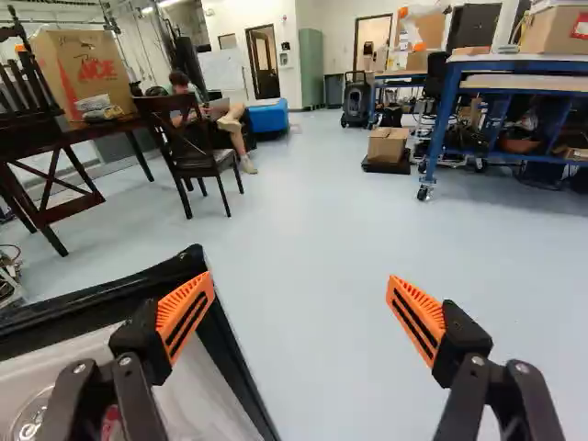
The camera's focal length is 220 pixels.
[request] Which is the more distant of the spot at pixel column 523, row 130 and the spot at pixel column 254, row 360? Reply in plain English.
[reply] Looking at the spot at pixel column 523, row 130 and the spot at pixel column 254, row 360, the one further back is the spot at pixel column 523, row 130.
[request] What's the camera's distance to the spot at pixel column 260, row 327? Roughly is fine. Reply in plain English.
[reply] By my estimate, the spot at pixel column 260, row 327 is 999 mm from the camera.
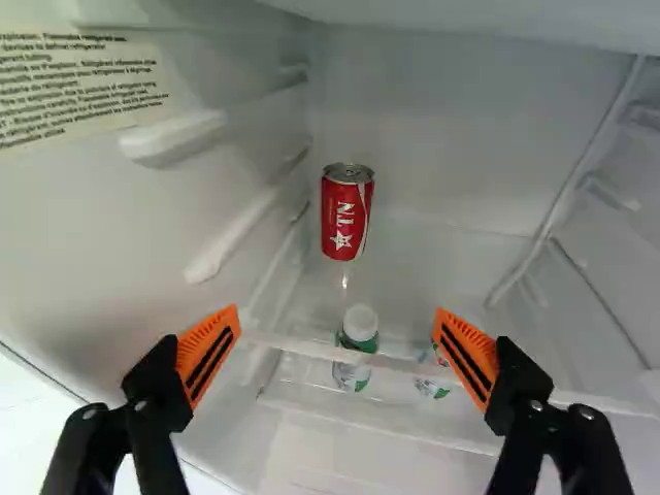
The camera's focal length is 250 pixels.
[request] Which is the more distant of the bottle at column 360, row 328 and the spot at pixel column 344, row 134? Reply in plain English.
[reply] Looking at the bottle at column 360, row 328 and the spot at pixel column 344, row 134, the one further back is the spot at pixel column 344, row 134.
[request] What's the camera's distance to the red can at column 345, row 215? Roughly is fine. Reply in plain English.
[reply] By my estimate, the red can at column 345, row 215 is 260 mm from the camera.
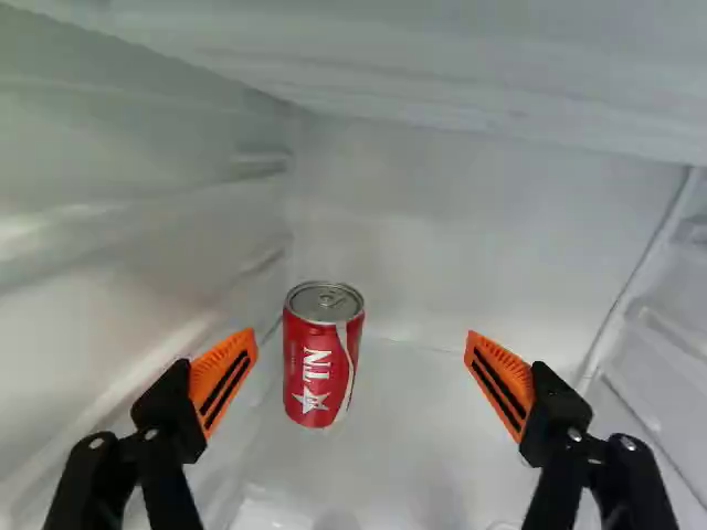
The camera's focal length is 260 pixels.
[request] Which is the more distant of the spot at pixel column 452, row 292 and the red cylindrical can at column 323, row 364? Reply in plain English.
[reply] Looking at the spot at pixel column 452, row 292 and the red cylindrical can at column 323, row 364, the one further back is the spot at pixel column 452, row 292.
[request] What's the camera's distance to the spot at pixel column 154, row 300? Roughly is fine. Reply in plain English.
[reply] By my estimate, the spot at pixel column 154, row 300 is 141 mm from the camera.
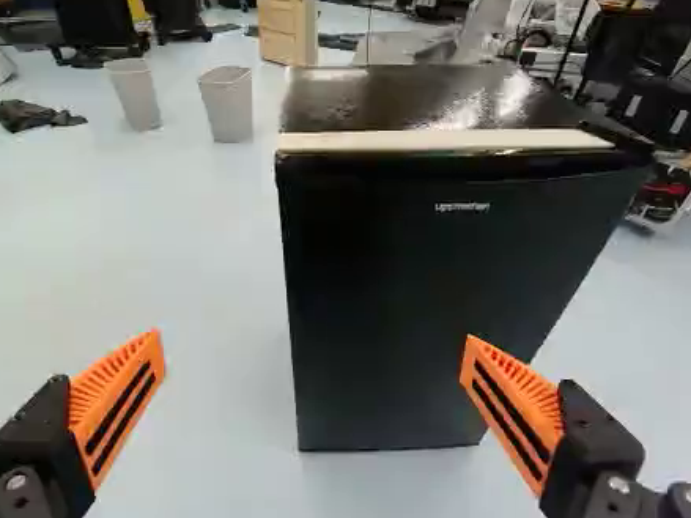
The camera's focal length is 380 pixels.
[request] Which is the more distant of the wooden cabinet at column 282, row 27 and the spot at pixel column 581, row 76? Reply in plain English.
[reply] Looking at the wooden cabinet at column 282, row 27 and the spot at pixel column 581, row 76, the one further back is the wooden cabinet at column 282, row 27.
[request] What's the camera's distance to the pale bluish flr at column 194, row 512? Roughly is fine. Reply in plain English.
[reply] By my estimate, the pale bluish flr at column 194, row 512 is 811 mm from the camera.
